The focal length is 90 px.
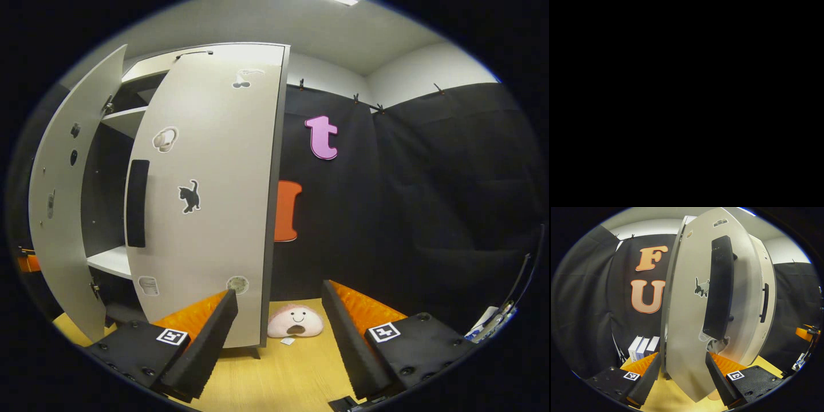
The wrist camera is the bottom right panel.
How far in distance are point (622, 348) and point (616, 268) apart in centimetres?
89.0

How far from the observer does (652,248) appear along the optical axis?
2.139ft

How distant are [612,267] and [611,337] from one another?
29.21 inches

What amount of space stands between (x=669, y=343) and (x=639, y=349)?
0.162m

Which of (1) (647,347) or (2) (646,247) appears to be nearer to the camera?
(1) (647,347)

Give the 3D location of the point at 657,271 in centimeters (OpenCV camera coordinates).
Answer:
(-25.1, -36.4, 68.8)

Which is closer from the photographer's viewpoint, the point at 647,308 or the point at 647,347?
the point at 647,347

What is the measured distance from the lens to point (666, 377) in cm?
36.0

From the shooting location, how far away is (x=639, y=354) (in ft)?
0.971

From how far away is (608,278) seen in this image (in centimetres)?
55.3

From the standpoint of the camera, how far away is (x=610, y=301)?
0.599 metres

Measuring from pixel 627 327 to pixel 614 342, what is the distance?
24.9cm

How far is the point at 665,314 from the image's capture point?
0.970 ft

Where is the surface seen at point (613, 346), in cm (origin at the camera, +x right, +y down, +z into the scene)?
(-72.7, 41.0, 62.6)

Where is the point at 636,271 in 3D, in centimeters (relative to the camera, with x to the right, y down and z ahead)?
(-44.5, -38.6, 66.0)

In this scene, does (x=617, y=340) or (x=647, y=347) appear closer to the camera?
(x=647, y=347)

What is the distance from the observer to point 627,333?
71.8 centimetres

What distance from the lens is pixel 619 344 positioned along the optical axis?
0.673 meters

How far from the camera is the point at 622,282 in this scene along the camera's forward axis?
64.5 centimetres

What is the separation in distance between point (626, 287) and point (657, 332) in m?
0.541
